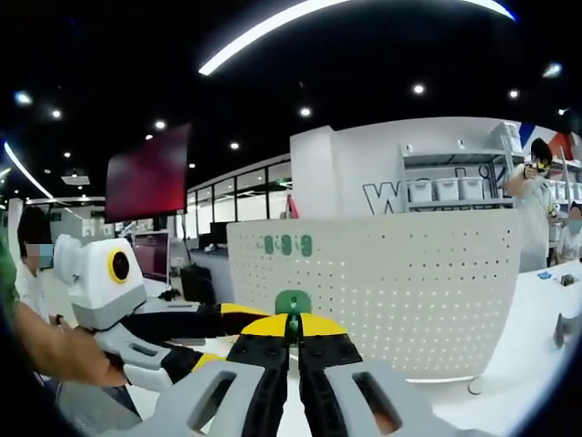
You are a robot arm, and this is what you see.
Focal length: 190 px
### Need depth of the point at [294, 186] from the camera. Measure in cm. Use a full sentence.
The point at [294, 186] appears at a camera distance of 299.0 cm.

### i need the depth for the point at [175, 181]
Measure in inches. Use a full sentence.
The estimated depth of the point at [175, 181] from the camera is 23.2 in.

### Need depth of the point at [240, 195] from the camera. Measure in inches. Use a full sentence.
The point at [240, 195] has a depth from the camera of 186.0 in.

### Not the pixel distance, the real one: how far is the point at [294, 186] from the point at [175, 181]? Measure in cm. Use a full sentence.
From the point at [294, 186] to the point at [175, 181] it is 248.3 cm.

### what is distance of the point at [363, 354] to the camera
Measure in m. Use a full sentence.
The z-distance from the camera to the point at [363, 354] is 0.329 m.

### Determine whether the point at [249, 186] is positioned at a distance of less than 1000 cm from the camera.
Yes

